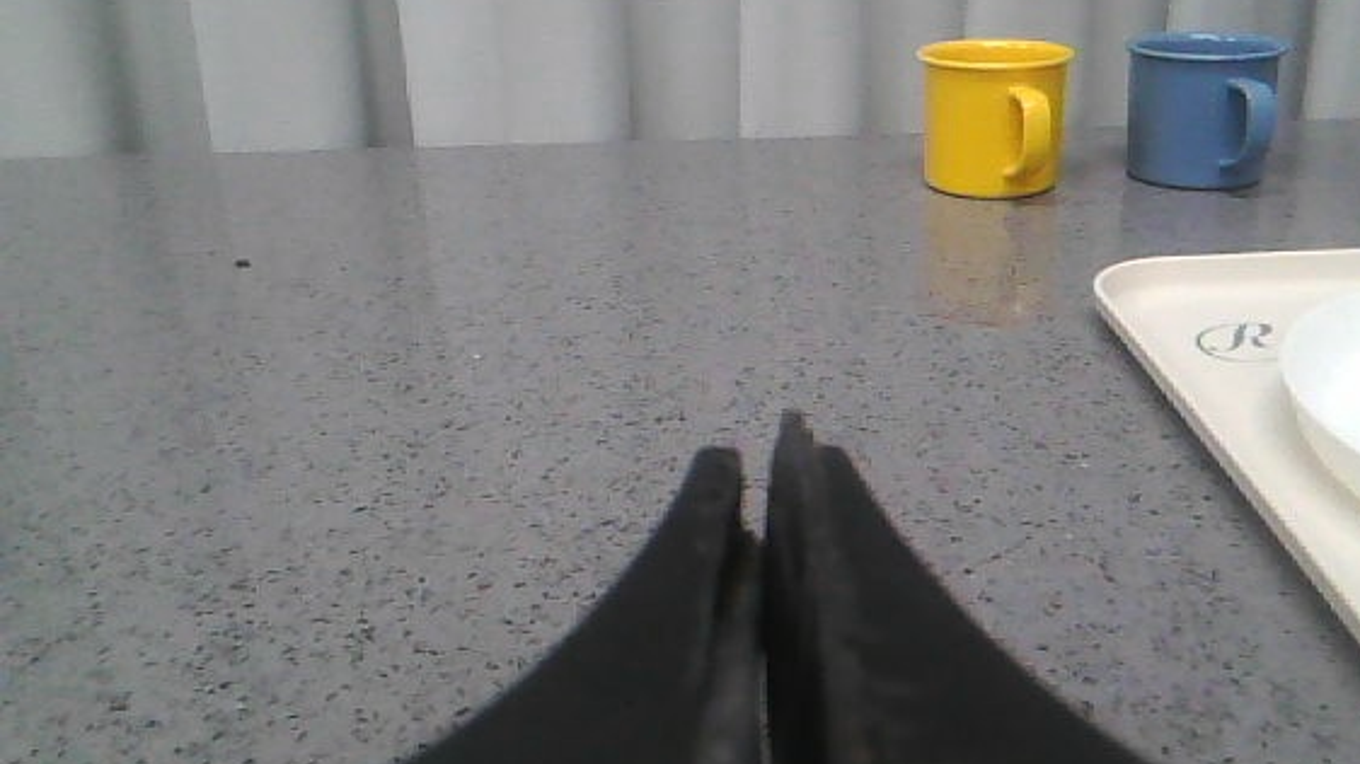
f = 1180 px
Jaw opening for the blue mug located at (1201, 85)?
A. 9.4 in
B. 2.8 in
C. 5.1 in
B
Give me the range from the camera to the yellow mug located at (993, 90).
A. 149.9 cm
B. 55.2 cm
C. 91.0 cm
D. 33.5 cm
B
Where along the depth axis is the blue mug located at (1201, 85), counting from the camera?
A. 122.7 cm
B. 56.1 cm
B
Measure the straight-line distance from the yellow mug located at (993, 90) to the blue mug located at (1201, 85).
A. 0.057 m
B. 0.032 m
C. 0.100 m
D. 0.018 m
C
